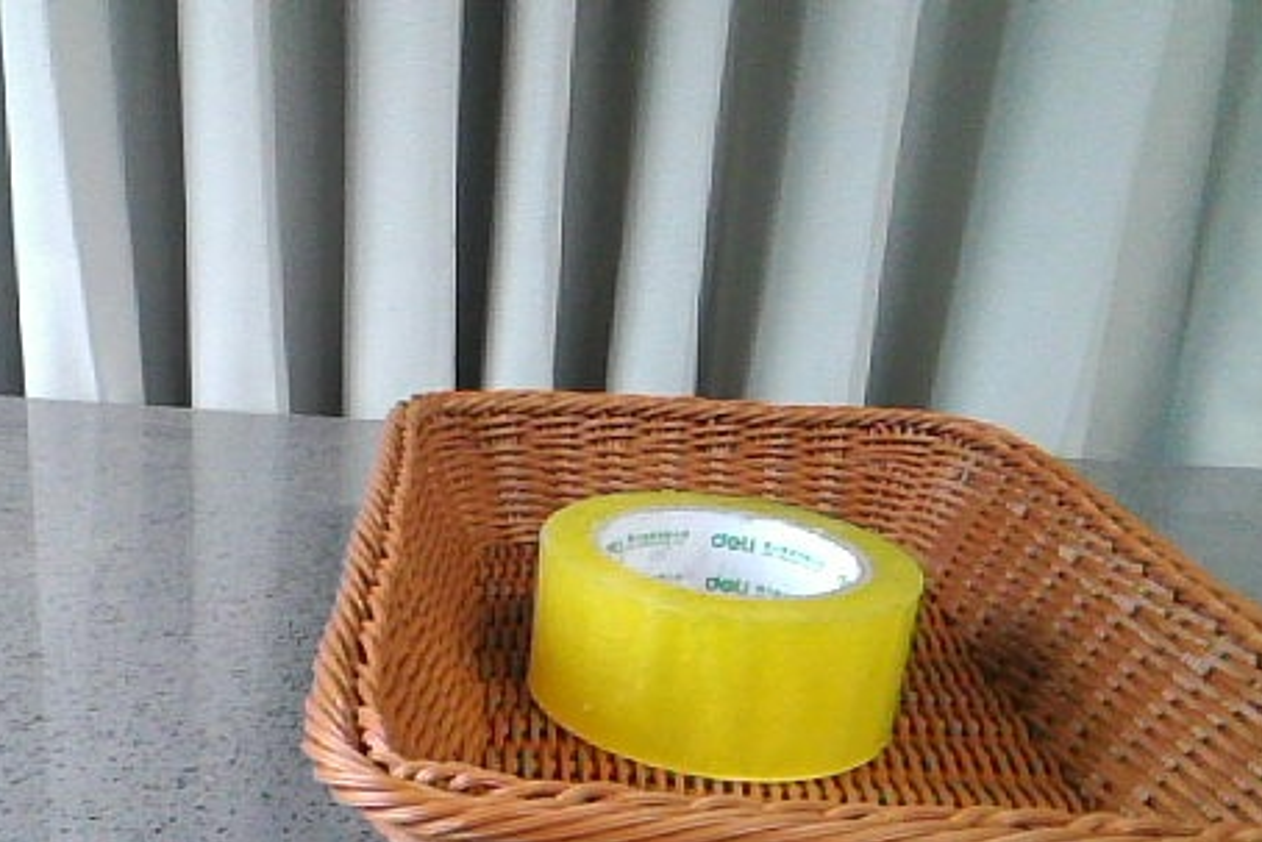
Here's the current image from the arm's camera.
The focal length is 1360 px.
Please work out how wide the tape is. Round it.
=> 11cm
